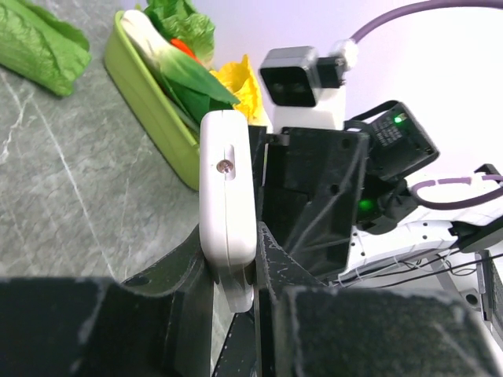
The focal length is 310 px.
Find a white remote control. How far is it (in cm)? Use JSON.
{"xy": [228, 220], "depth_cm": 9.4}
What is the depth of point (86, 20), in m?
0.552
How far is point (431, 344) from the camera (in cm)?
3.1
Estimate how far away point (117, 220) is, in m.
0.396
